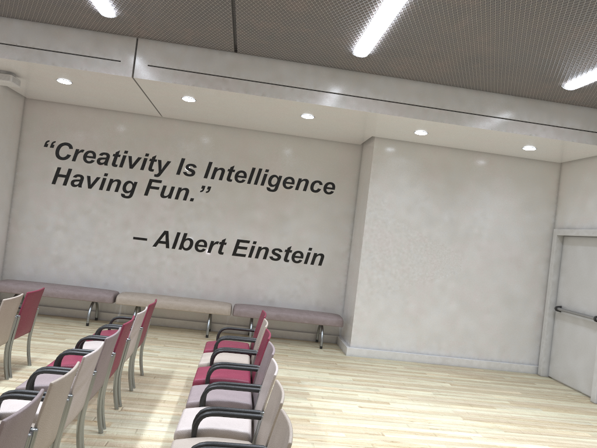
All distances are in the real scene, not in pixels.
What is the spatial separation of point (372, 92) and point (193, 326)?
4852 millimetres

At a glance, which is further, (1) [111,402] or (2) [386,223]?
(2) [386,223]

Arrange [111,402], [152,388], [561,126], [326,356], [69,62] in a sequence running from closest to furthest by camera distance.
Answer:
[111,402], [152,388], [69,62], [561,126], [326,356]

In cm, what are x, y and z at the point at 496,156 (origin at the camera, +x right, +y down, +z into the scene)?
(325, -112, 850)

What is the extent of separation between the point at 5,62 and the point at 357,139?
5.17 m

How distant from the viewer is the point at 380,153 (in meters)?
8.30

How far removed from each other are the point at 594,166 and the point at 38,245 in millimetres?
8876

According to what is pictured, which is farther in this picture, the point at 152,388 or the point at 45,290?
the point at 45,290

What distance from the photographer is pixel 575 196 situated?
8154 mm

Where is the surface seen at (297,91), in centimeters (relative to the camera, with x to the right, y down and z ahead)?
(-2, -170, 662)

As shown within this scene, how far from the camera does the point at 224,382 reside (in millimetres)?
3896

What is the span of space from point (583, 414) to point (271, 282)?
495cm

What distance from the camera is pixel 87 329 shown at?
7847 mm

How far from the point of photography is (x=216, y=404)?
3925mm

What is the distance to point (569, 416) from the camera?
6346 mm

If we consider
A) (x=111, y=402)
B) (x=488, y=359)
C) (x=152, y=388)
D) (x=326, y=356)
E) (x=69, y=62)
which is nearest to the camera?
(x=111, y=402)

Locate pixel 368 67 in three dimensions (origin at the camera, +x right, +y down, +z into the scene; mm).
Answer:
(877, -1970, 6511)

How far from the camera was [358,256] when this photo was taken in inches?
332

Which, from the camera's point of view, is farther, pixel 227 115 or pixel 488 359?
pixel 488 359

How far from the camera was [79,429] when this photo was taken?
3.72 metres

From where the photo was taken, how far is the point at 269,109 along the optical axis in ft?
23.7

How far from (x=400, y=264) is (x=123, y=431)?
5.17 meters

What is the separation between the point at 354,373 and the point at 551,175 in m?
4.70
